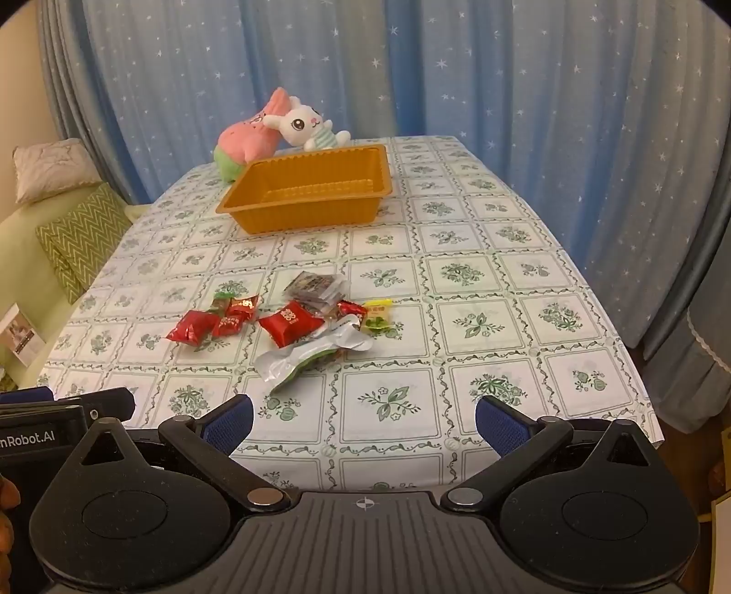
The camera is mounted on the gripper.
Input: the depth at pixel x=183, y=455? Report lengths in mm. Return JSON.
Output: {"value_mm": 68}
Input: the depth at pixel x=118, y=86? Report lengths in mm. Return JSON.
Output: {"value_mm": 905}
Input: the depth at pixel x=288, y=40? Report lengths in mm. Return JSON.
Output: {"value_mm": 751}
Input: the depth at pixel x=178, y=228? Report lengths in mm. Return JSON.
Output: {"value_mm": 593}
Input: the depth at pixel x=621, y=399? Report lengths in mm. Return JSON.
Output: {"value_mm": 259}
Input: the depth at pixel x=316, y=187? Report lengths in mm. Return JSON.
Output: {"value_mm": 632}
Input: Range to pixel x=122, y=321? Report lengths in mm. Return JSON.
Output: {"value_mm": 413}
